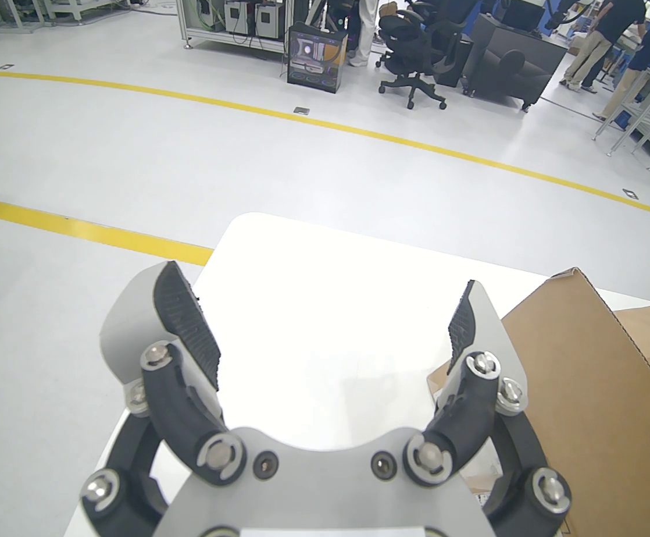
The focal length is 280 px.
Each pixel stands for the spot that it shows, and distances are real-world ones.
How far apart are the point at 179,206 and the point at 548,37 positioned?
12.833ft

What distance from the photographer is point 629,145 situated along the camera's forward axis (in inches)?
116.87

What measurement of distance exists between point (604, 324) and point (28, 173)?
231.2 centimetres

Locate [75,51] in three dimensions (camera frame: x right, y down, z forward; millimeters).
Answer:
(-2457, -2135, 2525)

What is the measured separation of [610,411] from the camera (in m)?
0.179

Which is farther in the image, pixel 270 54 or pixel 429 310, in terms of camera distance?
pixel 270 54

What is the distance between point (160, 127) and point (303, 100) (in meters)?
1.153

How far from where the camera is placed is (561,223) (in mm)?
1778

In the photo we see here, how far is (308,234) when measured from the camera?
1.843ft

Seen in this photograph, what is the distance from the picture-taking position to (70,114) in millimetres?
1827

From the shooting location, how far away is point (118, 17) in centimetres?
333.0

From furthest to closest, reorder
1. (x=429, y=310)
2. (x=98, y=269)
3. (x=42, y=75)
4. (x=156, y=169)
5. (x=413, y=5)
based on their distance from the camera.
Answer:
1. (x=413, y=5)
2. (x=42, y=75)
3. (x=156, y=169)
4. (x=98, y=269)
5. (x=429, y=310)

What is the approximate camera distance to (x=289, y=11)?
2473mm

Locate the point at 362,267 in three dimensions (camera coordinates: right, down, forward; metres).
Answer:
(0.071, -0.001, 0.525)

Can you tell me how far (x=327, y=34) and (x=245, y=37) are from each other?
0.956 meters

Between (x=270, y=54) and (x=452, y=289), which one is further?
(x=270, y=54)

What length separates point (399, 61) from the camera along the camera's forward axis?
2.546m
